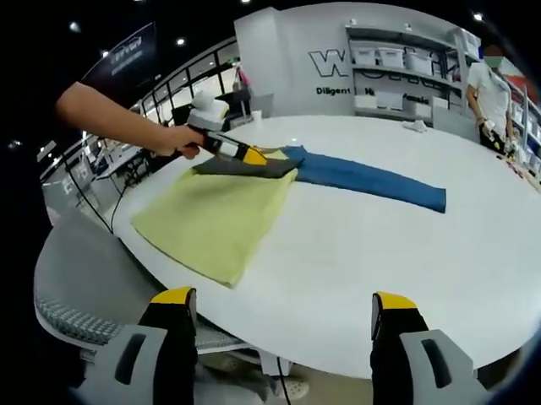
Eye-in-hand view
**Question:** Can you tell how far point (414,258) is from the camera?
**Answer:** 16.7 centimeters.

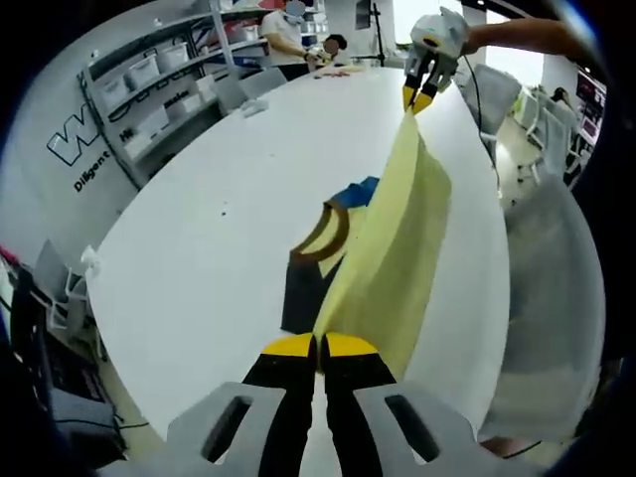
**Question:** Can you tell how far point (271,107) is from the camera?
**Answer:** 84.7 centimeters.

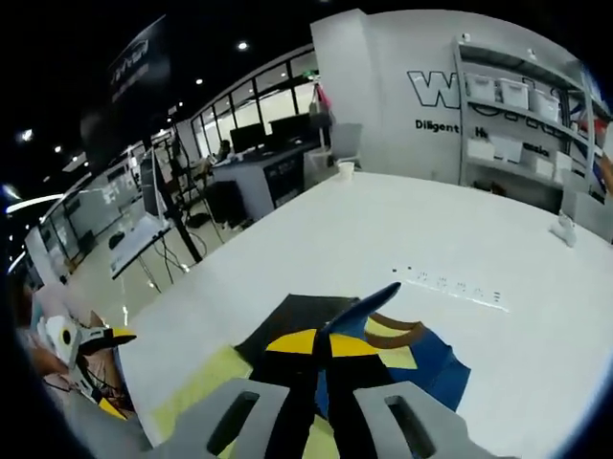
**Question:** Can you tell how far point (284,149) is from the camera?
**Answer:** 217.4 centimeters.

